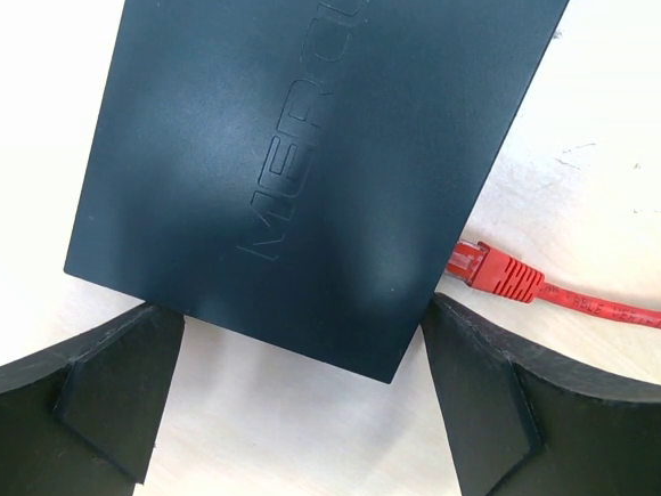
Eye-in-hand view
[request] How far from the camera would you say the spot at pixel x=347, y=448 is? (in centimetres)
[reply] roughly 17 centimetres
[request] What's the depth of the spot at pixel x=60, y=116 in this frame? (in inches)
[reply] roughly 5 inches
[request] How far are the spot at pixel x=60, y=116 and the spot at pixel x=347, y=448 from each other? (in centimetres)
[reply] roughly 15 centimetres
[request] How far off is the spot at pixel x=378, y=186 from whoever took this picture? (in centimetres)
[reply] roughly 11 centimetres
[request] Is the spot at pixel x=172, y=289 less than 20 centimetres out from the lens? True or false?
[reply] true
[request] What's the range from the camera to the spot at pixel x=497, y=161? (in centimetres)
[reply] roughly 14 centimetres
